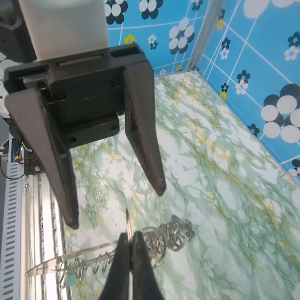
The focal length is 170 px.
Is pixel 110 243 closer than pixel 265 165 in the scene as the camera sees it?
Yes

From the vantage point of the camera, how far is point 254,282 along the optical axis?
0.427 m

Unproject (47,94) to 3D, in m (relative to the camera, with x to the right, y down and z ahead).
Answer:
(-0.068, -0.034, 0.102)

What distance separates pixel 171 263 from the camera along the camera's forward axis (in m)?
0.407

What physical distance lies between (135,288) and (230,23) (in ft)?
2.945

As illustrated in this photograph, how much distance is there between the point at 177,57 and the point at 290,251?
2.640ft

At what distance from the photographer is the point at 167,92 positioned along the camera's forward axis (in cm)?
74.4

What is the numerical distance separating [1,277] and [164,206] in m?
0.397

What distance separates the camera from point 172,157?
568mm

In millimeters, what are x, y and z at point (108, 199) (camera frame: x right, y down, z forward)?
(-114, 125, 453)

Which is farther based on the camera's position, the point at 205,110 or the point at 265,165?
the point at 205,110

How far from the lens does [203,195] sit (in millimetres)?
517

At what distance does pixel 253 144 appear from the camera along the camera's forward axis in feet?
2.190

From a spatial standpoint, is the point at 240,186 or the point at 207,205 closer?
the point at 207,205

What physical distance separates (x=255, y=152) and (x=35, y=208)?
71.6 centimetres

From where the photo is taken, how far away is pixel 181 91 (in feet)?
2.515

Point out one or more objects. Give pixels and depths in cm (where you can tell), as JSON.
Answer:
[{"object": "slotted cable duct", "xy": [12, 221]}, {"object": "pale teal tag", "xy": [70, 276], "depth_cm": 35.0}]

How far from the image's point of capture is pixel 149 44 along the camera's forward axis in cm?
73.6
